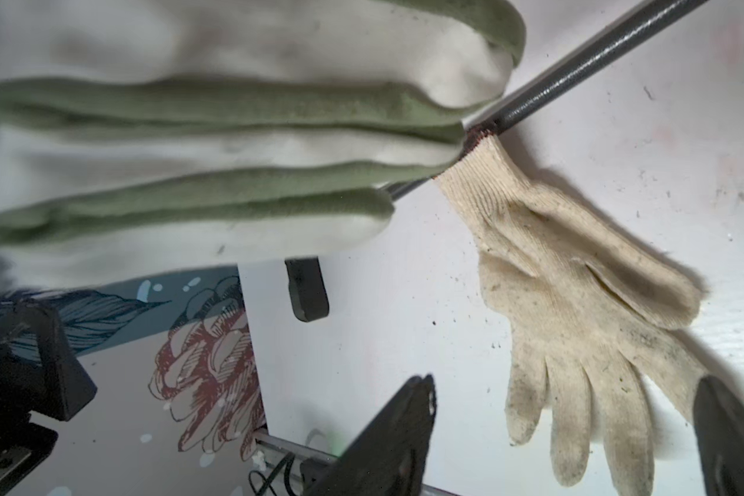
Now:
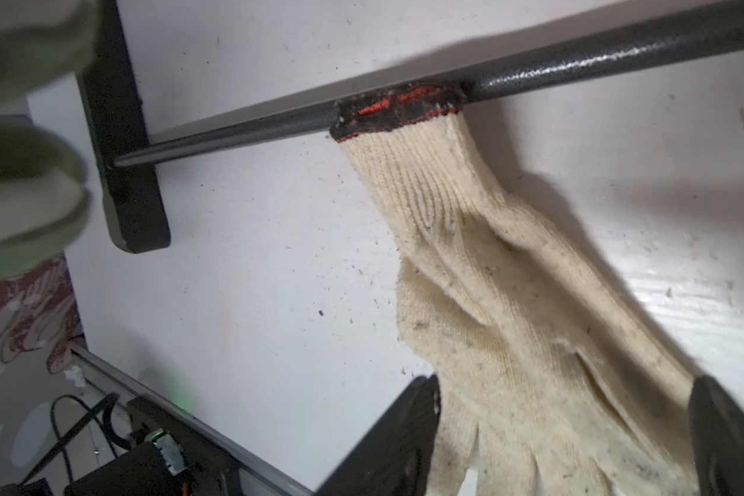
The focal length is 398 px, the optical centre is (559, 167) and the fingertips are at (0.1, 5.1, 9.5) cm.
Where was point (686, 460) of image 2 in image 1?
[670, 318]
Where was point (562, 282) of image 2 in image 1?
[574, 229]
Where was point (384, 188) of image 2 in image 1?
[462, 200]
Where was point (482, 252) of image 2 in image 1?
[522, 219]
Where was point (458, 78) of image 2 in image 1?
[492, 118]
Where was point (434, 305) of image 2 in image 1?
[502, 272]
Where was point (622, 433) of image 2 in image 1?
[623, 309]
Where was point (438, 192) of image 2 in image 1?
[493, 193]
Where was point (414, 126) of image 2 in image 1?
[472, 152]
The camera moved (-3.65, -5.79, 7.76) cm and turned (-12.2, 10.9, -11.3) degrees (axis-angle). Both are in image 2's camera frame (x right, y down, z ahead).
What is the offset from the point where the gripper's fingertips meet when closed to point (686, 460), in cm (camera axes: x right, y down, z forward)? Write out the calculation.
In image 1: (670, 318)
Lens distortion: small
With the camera's turn undone = (670, 318) rotated by (12.2, -10.9, 11.3) degrees = (567, 234)
Shift in y = 234 - 460 = -226 px
Pixels from centre = 234 - 167 = 67 px
Depth = (focal length * move down - pixels from centre * move ahead) / shift = (398 * (-5.79) - 67 * 7.76) / (-226) = (-2304.42 - 519.92) / (-226) = -2824.34 / (-226) = 12.5 cm
Right of the camera ≈ 4.0 cm
Down from the camera ≈ 8.6 cm
From the fingertips = (right, down, depth) - fingertips = (4.0, 8.6, 12.5) - (0.1, 5.1, 9.5) = (3.9, 3.5, 3.0) cm
Between the fingers? no
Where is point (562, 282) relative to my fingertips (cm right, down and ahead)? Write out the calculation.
In image 1: (574, 229)
Lens distortion: small
With the camera's turn undone = (574, 229) rotated by (12.2, -10.9, 11.3) degrees = (494, 138)
Shift in y = 138 - 282 = -144 px
Pixels from centre = 138 - 167 = -29 px
Depth = (focal length * move down - pixels from centre * move ahead) / shift = (398 * (-5.79) - (-29) * 7.76) / (-144) = (-2304.42 - (-225.04)) / (-144) = -2079.38 / (-144) = 14.4 cm
Right of the camera ≈ 0.1 cm
Down from the camera ≈ 3.9 cm
From the fingertips = (right, down, depth) - fingertips = (0.1, 3.9, 14.4) - (0.1, 5.1, 9.5) = (0.0, -1.2, 4.9) cm
Between the fingers? no
